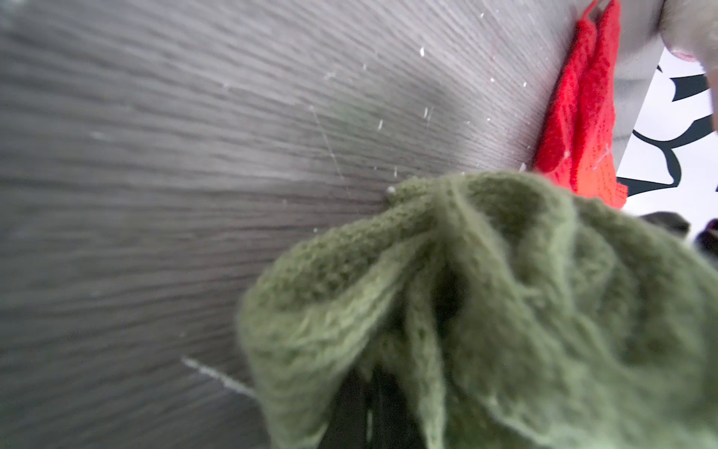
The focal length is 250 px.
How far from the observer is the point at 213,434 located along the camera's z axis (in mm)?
66

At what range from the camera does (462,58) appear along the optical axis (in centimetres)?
8.9

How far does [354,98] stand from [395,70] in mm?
16

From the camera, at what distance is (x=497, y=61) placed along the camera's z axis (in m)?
0.10

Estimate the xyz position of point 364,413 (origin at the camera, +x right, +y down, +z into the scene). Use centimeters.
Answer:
(0.0, 4.5, 6.2)

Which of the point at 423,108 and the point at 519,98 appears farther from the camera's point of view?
the point at 519,98

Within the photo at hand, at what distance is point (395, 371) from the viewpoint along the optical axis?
0.07 meters

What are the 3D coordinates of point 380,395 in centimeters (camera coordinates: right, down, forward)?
(0.5, 4.5, 6.7)

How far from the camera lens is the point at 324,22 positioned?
0.06 m

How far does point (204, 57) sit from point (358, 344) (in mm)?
66

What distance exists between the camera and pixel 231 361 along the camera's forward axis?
0.06 m

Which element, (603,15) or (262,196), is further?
(603,15)

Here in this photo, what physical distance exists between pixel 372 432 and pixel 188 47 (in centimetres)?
8.3

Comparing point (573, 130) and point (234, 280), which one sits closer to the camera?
point (234, 280)

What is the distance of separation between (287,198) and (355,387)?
5.2 cm

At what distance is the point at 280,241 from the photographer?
6.3cm

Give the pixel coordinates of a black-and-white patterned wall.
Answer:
(667, 147)

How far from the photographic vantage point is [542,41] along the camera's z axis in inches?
4.91
